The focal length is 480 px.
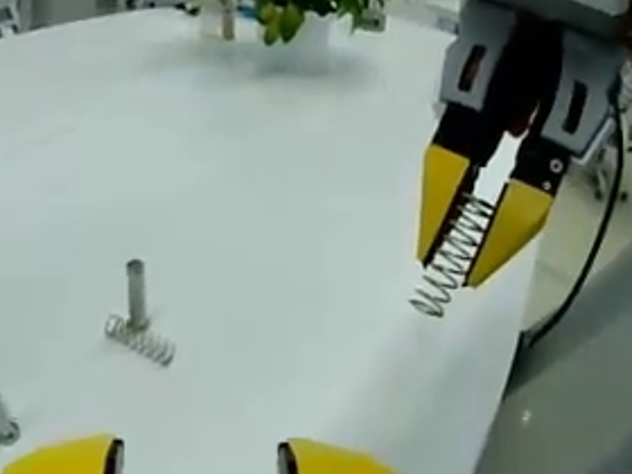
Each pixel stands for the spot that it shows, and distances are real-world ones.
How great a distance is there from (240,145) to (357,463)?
1.711ft

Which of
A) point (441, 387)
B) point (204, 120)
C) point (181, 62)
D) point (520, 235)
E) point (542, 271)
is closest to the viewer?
point (520, 235)

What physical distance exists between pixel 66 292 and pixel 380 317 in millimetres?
247

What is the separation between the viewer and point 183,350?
310mm

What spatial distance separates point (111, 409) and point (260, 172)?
1.100 feet

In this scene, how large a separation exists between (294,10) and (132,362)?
706mm

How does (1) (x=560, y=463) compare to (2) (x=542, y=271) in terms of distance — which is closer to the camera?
(1) (x=560, y=463)

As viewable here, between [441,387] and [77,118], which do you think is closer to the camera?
[441,387]

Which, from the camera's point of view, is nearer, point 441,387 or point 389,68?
point 441,387

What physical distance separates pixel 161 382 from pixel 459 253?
7.91 inches

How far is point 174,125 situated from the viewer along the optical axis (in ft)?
1.981

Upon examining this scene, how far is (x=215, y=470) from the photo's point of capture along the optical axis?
0.244m

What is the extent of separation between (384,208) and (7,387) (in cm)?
40.3

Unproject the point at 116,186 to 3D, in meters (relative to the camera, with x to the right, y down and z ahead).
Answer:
(-0.204, -0.053, 0.457)

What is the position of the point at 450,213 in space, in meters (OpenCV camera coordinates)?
(0.056, -0.009, 0.193)

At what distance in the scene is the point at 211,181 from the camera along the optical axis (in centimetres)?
49.8

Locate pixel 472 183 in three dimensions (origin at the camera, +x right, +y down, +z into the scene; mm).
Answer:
(69, -22, 198)

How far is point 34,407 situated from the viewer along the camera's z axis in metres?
0.242

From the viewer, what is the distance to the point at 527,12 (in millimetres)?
192

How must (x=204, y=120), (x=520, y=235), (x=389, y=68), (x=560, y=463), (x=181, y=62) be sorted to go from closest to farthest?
(x=520, y=235) → (x=560, y=463) → (x=204, y=120) → (x=181, y=62) → (x=389, y=68)

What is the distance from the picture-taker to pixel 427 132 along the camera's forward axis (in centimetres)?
75.0

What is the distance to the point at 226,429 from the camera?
0.269m

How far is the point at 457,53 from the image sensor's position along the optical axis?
8.05 inches
